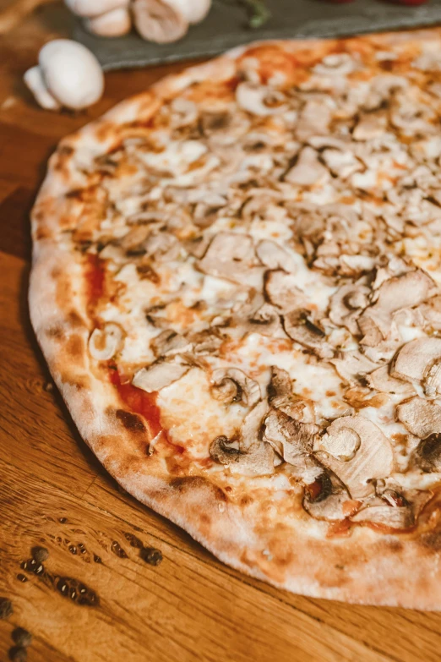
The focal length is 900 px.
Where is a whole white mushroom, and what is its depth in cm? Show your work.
Position in the image: (66, 76)
Opposite edges: (29, 69), (103, 83)
Size in pixels = √((103 − 29)² + (83 − 69)²) = 75 px
Real size ≈ 4.7 cm
Depth = focal length × real size ÷ size in pixels = 900 × 4.7 ÷ 75 = 56.4 cm
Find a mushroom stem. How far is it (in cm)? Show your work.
Position in the image: (40, 89)
Opposite edges: (28, 69), (53, 109)
Size in pixels = √((53 − 28)² + (109 − 69)²) = 47 px
Real size ≈ 3.0 cm
Depth = focal length × real size ÷ size in pixels = 900 × 3.0 ÷ 47 = 57.4 cm
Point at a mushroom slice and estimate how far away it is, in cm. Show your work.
Position in the image: (356, 453)
Opposite edges: (331, 423), (376, 478)
Size in pixels = √((376 − 331)² + (478 − 423)²) = 71 px
Real size ≈ 3.1 cm
Depth = focal length × real size ÷ size in pixels = 900 × 3.1 ÷ 71 = 39.3 cm
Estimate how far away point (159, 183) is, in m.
0.52
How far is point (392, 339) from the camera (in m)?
0.44
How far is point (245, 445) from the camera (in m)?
0.40
